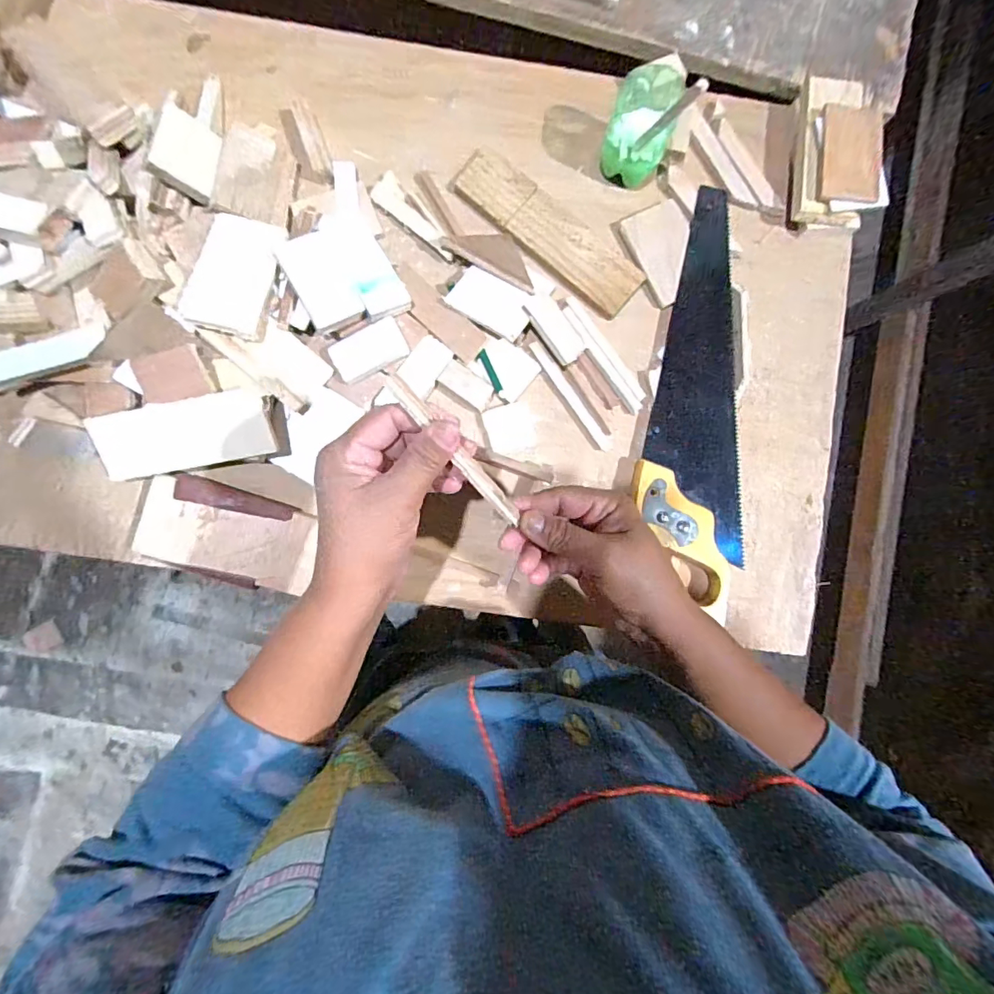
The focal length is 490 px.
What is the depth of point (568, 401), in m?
0.457
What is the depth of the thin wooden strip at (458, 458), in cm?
29.3
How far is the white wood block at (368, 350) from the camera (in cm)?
43.3
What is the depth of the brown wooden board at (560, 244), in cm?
46.2
